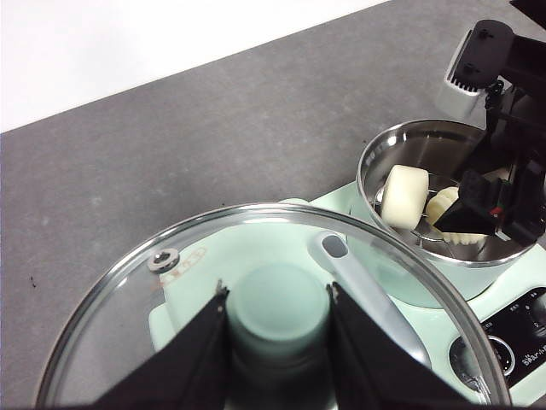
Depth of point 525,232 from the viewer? 25.9 cm.
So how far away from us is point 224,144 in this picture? 56.1 cm.
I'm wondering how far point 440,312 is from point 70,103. 58.8 cm.
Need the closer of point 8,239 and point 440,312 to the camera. Point 440,312.
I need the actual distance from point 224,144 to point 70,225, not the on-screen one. 22.6 cm.
